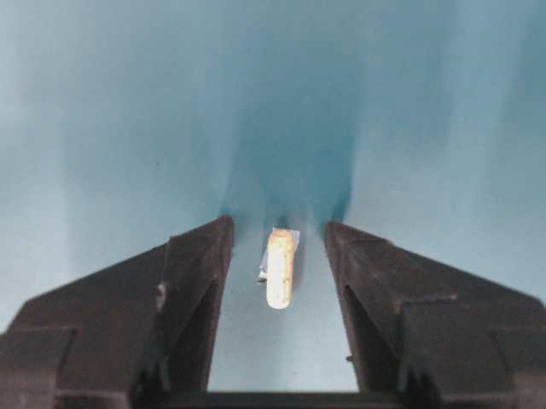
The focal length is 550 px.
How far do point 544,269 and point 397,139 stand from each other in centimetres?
7.2

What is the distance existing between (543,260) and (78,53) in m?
0.160

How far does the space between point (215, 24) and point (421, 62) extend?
61 millimetres

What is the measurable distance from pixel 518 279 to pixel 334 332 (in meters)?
0.065

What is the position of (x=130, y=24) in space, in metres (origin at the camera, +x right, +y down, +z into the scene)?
(-0.037, -0.050, 0.148)

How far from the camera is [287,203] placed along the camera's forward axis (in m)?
0.169

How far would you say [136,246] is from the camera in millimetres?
169

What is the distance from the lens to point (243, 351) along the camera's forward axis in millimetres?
186

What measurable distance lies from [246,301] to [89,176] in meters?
0.063

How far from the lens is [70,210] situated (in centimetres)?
16.3

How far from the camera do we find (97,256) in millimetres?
169

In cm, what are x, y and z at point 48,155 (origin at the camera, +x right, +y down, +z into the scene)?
(-6.2, -1.6, 15.7)

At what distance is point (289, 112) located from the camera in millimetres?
161

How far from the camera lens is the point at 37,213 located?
6.37 inches

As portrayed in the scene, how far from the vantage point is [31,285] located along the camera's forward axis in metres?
0.168

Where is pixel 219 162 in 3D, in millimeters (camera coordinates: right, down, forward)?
(-15, -15, 163)

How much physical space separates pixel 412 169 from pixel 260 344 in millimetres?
76

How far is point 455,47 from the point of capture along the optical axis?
0.531ft
